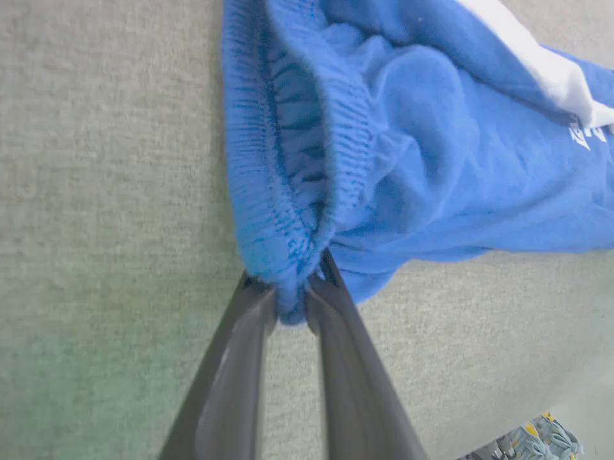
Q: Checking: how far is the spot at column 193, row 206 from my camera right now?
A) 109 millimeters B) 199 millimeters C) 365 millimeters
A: A) 109 millimeters
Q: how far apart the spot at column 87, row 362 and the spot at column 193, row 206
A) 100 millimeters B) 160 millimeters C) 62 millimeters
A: C) 62 millimeters
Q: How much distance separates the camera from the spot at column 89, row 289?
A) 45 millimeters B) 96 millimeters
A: B) 96 millimeters
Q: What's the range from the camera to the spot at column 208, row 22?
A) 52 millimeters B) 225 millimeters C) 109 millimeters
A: C) 109 millimeters
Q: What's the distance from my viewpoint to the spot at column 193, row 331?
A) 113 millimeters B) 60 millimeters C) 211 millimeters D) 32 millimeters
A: A) 113 millimeters
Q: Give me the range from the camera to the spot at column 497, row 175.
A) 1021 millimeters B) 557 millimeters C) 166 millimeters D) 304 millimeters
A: C) 166 millimeters
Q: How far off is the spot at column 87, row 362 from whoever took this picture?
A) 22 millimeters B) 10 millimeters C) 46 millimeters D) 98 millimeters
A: D) 98 millimeters
